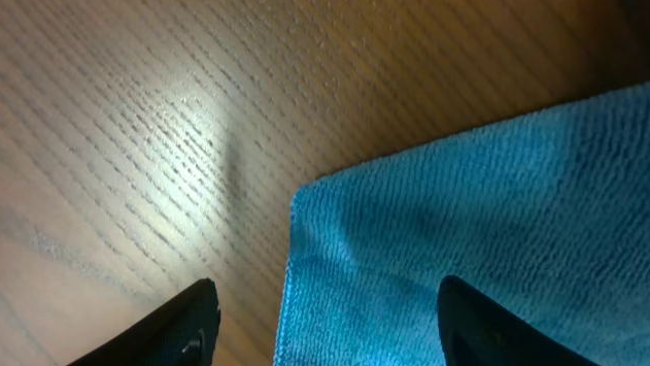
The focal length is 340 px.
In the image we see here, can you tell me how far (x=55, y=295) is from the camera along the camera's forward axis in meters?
0.148

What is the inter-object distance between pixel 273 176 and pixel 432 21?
0.073 metres

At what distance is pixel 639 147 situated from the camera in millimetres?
95

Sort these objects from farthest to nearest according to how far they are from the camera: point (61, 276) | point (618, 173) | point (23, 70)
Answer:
point (61, 276) → point (23, 70) → point (618, 173)

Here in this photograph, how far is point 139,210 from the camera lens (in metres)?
0.132

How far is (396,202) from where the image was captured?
0.111 m

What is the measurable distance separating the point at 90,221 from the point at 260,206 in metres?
0.073

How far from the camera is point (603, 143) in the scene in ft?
0.320

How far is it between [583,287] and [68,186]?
7.60 inches

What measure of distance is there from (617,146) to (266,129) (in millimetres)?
108

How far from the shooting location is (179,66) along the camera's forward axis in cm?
11.5

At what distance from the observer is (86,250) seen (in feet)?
0.459

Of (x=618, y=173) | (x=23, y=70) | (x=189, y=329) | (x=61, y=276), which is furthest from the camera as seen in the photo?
(x=61, y=276)

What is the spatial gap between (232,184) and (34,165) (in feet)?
0.271

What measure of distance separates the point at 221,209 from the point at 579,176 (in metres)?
0.121

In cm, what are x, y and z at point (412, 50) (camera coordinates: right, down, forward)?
(2.8, -4.2, 10.5)

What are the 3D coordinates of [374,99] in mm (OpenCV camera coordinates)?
(16, -27, 110)

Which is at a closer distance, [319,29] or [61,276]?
[319,29]

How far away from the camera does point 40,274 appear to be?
0.146 meters

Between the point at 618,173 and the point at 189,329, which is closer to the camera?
the point at 189,329

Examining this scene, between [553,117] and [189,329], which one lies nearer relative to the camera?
[189,329]

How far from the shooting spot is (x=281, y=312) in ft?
0.438

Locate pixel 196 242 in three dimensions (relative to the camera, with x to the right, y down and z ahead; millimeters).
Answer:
(-51, 24, 133)
